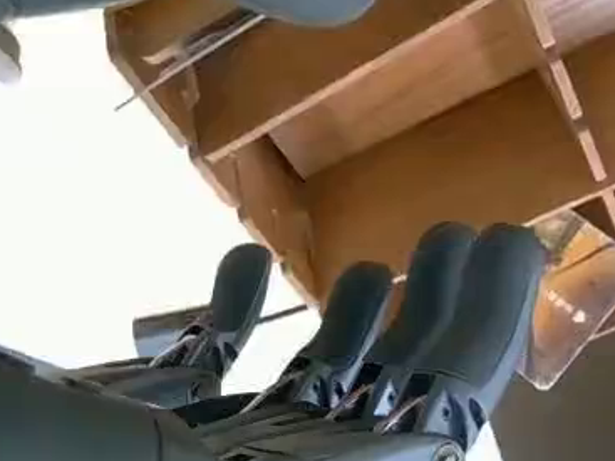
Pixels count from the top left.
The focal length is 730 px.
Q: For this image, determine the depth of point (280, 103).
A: 19.8 centimetres.
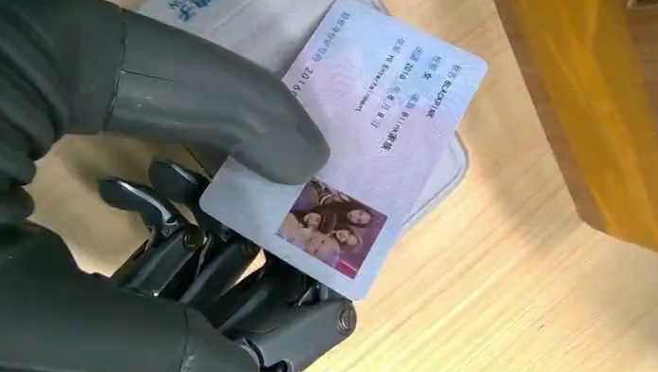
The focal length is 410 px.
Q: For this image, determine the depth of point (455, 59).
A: 14.8 centimetres.
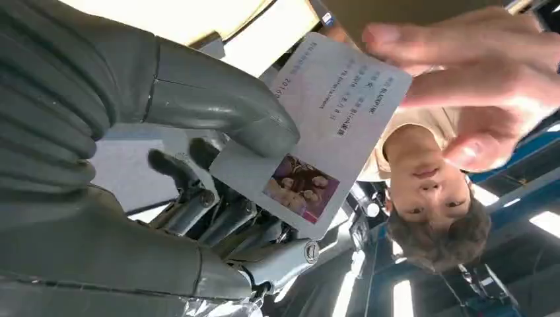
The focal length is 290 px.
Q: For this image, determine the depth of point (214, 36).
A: 40.5 centimetres.
